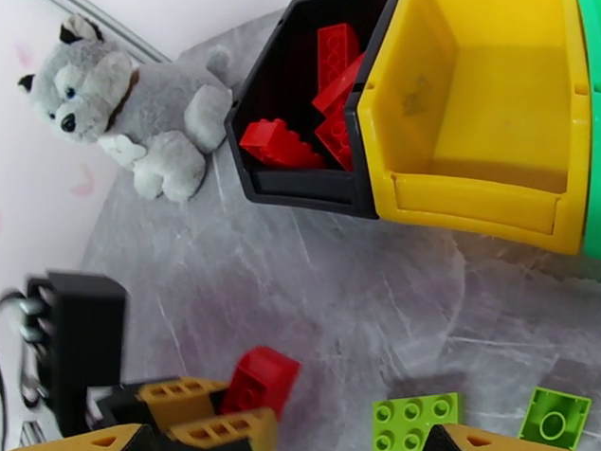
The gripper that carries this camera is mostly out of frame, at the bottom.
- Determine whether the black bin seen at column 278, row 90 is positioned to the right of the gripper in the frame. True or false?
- false
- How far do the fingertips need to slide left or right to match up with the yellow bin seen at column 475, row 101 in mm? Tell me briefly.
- 129 mm right, more or less.
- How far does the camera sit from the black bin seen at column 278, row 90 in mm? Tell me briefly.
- Roughly 303 mm from the viewpoint.
